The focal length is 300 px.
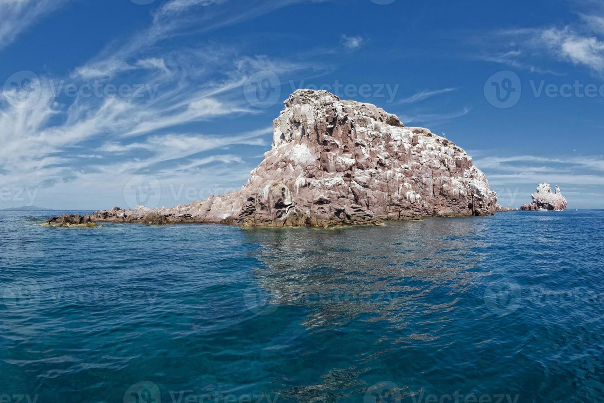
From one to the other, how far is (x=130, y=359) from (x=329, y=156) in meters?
66.3

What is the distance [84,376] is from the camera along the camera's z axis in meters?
8.45

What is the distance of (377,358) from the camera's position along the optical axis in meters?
9.75

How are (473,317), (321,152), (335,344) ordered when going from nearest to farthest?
(335,344), (473,317), (321,152)

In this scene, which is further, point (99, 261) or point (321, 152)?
point (321, 152)

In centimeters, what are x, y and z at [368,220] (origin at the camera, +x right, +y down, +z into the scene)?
(1423, 418, 6370)

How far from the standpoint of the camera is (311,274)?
20840 mm

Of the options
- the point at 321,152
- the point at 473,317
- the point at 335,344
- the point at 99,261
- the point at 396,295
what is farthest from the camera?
the point at 321,152

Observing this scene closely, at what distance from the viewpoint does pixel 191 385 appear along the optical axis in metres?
8.31

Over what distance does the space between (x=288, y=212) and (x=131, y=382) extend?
172 ft

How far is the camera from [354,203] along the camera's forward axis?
2693 inches

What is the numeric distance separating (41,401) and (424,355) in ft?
36.8

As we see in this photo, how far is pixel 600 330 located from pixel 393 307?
7905 mm

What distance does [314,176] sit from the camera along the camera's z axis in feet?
233

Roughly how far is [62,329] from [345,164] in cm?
6536

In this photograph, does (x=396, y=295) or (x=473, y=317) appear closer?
(x=473, y=317)

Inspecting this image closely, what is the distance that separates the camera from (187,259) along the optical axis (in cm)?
2711

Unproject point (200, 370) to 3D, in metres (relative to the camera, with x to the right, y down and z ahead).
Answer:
(-3.17, 5.28, 9.04)

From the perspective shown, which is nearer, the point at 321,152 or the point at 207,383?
the point at 207,383

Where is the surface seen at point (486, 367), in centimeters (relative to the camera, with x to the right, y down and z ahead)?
(579, 521, 937)

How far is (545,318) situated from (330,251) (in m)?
18.5

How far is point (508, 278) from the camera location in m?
20.0

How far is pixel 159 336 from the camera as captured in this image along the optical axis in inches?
438
